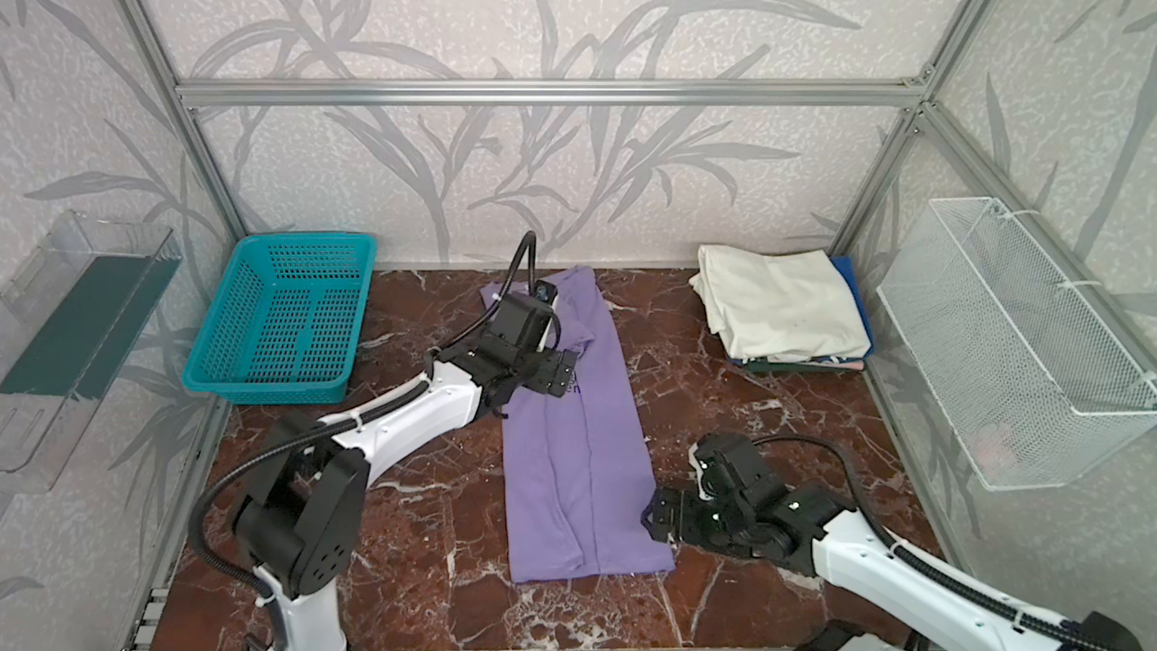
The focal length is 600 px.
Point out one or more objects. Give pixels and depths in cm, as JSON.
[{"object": "teal plastic basket", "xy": [286, 325], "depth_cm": 114.3}, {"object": "folded cream t-shirt", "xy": [795, 305], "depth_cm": 106.1}, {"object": "folded blue t-shirt", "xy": [845, 264], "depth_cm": 120.3}]
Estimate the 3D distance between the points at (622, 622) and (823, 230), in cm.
86.7
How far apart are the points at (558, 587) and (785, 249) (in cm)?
83.7
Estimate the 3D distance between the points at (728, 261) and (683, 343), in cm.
17.4
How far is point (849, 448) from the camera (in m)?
0.984
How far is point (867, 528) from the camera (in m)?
0.559
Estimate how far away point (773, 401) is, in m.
1.042
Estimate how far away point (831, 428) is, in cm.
101.1
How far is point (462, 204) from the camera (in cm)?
117.5
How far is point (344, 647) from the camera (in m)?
0.653
